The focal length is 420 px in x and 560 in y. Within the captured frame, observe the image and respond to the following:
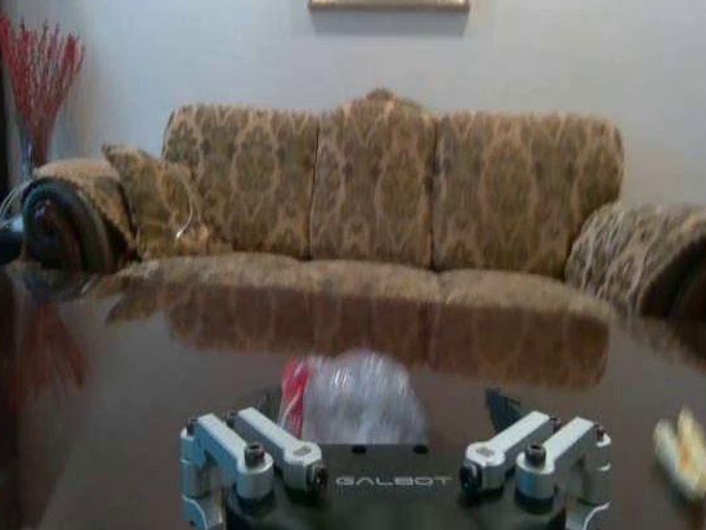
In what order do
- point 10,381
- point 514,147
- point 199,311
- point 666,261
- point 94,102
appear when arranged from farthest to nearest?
1. point 94,102
2. point 514,147
3. point 666,261
4. point 199,311
5. point 10,381

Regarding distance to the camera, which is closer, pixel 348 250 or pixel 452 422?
pixel 452 422

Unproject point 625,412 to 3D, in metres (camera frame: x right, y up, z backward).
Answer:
(0.252, -0.102, -0.382)

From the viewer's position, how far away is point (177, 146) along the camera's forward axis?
192.7 centimetres

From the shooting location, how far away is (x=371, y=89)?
81.96 inches

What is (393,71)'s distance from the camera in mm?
2059

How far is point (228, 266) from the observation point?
1.431m

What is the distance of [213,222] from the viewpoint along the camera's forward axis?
1.851 metres

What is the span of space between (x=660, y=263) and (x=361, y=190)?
1080 millimetres

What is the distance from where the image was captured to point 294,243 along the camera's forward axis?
71.44 inches

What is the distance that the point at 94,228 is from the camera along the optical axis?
4.507 feet

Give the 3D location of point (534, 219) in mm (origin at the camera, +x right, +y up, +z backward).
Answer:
(724, 137, -1662)

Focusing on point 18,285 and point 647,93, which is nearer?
point 18,285

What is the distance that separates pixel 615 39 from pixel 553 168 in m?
0.666

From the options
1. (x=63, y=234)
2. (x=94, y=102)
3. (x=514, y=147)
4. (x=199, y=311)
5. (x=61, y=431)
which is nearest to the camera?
(x=61, y=431)

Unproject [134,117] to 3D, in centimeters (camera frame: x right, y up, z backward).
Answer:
(-118.6, 60.0, -227.4)

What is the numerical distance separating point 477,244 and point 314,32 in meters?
1.147

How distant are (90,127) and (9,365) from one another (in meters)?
2.282

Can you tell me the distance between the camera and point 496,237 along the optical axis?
167.8cm

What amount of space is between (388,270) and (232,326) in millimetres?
906

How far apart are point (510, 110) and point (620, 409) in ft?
5.917

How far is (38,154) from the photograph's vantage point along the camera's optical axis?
219.5 cm
